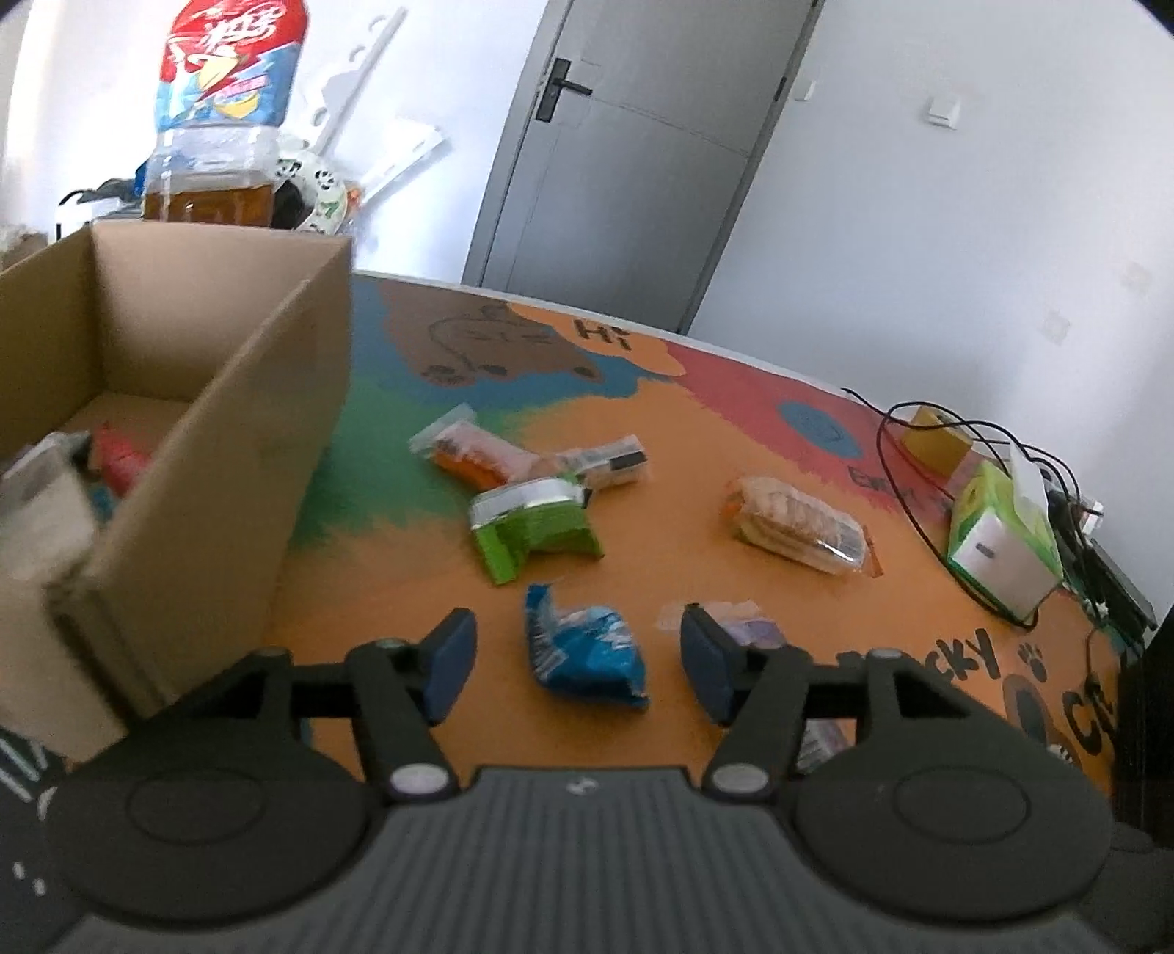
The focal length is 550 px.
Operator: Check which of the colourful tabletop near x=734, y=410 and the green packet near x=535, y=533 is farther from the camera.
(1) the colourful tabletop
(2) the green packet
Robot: 1
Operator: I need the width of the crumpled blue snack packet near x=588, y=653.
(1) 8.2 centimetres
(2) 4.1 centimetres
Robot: 2
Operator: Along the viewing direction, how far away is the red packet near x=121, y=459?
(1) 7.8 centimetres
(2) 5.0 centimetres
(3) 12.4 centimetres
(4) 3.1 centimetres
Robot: 3
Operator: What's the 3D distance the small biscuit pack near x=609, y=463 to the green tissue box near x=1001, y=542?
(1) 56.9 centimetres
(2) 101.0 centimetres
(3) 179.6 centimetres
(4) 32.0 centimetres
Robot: 4
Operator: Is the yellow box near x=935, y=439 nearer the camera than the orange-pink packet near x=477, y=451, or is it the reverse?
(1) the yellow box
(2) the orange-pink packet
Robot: 2
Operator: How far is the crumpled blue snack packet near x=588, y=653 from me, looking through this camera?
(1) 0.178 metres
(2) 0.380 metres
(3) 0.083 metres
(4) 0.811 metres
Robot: 1
